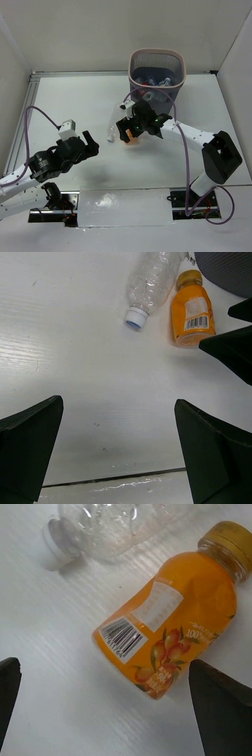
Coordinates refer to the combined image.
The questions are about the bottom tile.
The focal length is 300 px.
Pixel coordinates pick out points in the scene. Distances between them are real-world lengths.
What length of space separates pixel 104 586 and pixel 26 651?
8.9 cm

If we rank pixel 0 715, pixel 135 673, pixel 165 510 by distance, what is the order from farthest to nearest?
1. pixel 165 510
2. pixel 135 673
3. pixel 0 715

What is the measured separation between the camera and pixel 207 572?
7.00 inches

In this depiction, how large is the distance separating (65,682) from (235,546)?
0.549ft

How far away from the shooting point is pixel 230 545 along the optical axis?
181 mm

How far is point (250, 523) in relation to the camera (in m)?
0.213

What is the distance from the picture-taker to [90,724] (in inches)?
9.97

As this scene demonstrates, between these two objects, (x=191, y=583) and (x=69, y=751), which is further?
(x=69, y=751)

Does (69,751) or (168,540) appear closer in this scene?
(168,540)

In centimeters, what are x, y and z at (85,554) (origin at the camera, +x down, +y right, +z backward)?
(-6.0, -3.2, -23.3)

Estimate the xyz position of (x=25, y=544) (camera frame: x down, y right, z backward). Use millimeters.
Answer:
(-70, -83, -238)

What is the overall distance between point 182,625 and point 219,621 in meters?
0.025

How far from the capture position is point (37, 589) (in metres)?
0.242

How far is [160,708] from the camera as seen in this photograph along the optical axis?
9.53 inches

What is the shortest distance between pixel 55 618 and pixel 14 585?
45 millimetres

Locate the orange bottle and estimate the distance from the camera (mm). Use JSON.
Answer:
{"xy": [172, 626], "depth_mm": 169}

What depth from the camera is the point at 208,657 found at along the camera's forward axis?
23.1cm

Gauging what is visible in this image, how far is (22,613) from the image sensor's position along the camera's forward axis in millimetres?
247
